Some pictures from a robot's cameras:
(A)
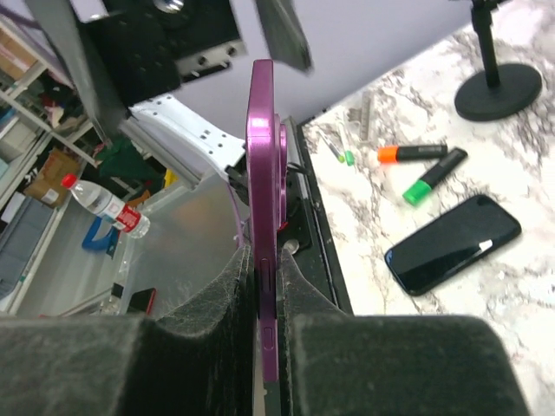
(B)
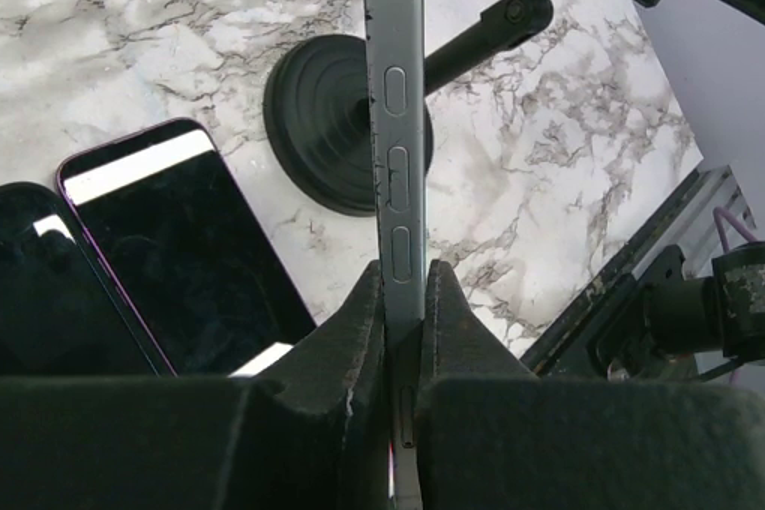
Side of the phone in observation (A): right.
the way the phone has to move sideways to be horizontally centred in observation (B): right.
